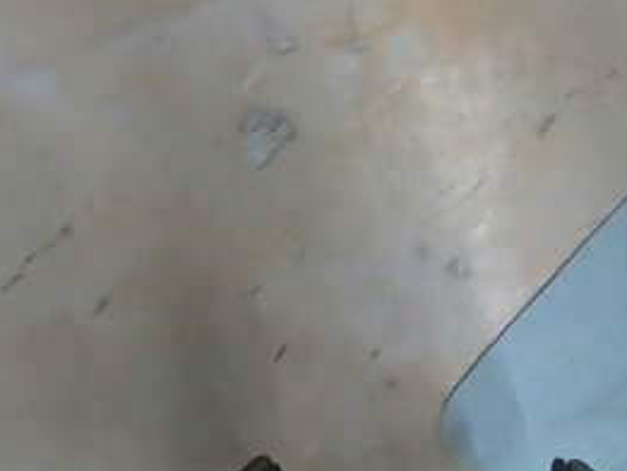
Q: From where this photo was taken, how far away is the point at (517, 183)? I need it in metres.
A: 0.159 m.
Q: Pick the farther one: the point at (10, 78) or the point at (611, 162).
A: The point at (611, 162).
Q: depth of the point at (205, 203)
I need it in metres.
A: 0.148 m.
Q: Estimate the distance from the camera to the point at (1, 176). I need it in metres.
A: 0.142 m.
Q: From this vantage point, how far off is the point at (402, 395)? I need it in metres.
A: 0.158 m.
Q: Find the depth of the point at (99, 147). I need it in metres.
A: 0.144 m.
